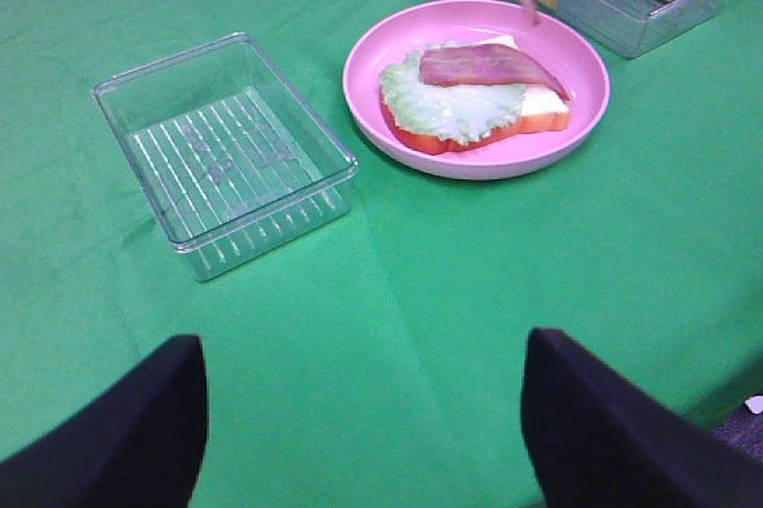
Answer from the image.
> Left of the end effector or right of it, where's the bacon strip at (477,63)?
It's right for the bacon strip at (477,63).
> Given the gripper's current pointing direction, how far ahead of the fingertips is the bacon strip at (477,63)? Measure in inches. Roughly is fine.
The bacon strip at (477,63) is 17 in ahead.
